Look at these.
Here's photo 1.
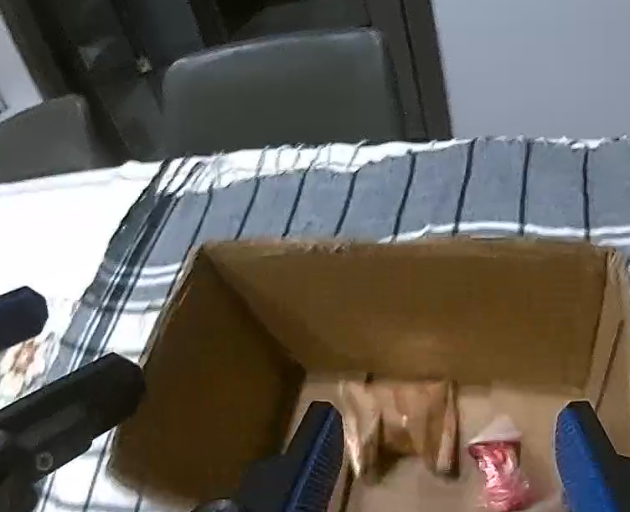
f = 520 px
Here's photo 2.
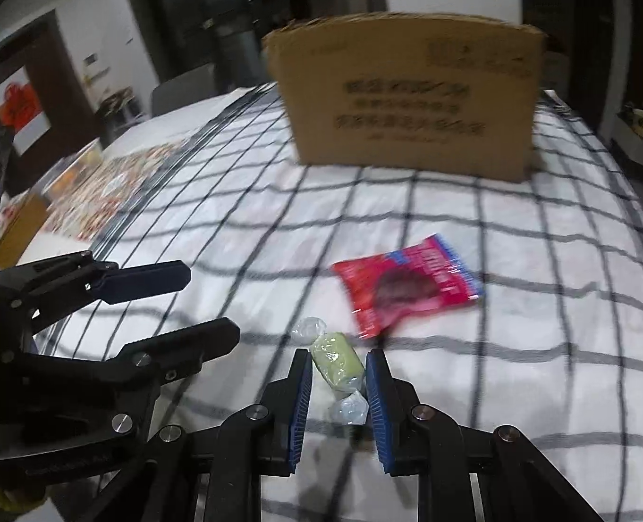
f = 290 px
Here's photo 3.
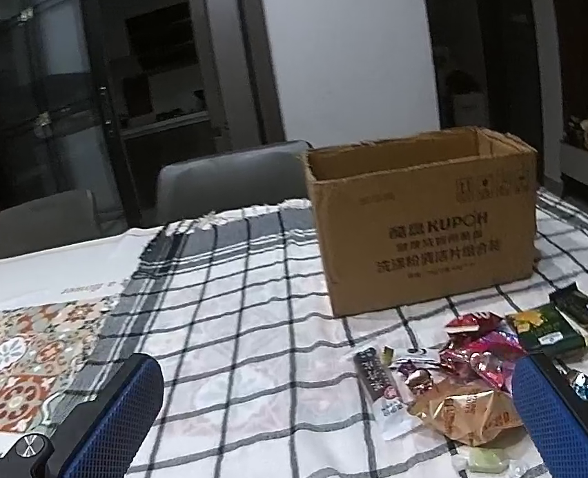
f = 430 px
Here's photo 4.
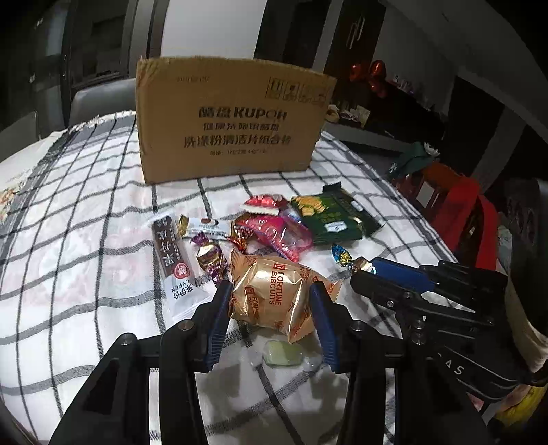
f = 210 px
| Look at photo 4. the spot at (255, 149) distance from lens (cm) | 24.8 |
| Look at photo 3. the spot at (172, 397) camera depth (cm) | 37.2 |
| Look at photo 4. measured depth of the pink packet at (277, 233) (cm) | 17.4 |
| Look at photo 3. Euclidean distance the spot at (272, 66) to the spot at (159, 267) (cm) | 105.6 |
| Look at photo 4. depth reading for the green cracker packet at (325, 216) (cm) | 20.8 |
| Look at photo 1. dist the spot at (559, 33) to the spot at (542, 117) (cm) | 26.9 |
